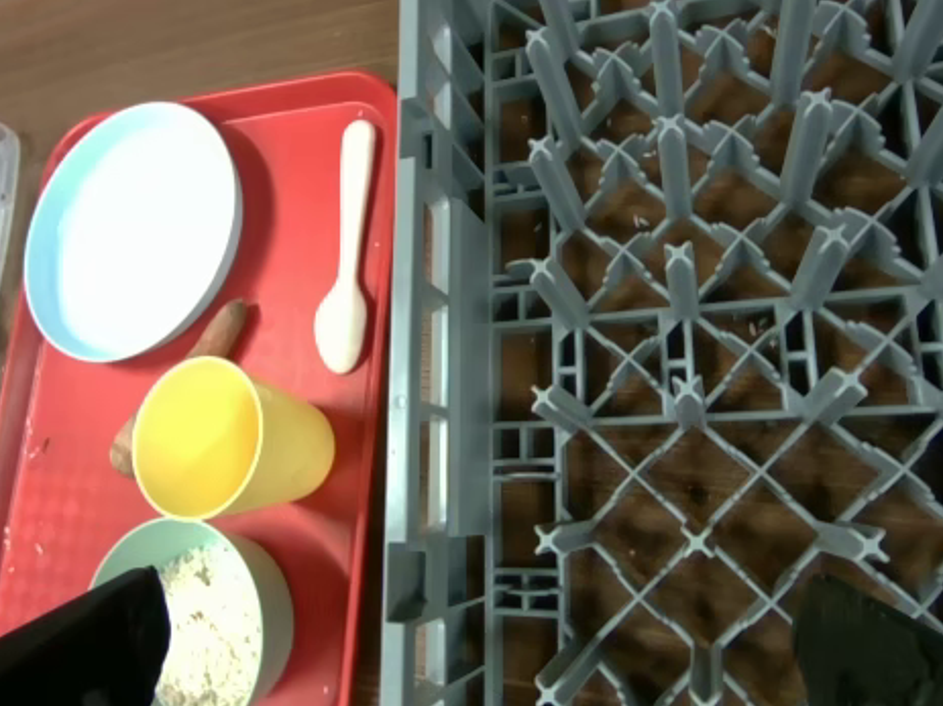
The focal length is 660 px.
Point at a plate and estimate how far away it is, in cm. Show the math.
Location: (135, 224)
Edge pixels: (73, 357), (195, 113)
Apparent span = √((195 − 73)² + (357 − 113)²) = 273 px
Real span ≈ 18.3 cm
Distance = focal length × real span ÷ apparent span = 660 × 18.3 ÷ 273 = 44.2 cm
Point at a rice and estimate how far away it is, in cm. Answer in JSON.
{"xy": [212, 658], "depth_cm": 36.4}
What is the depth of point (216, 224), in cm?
43.5
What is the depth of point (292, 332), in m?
0.402
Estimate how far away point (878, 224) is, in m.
0.280
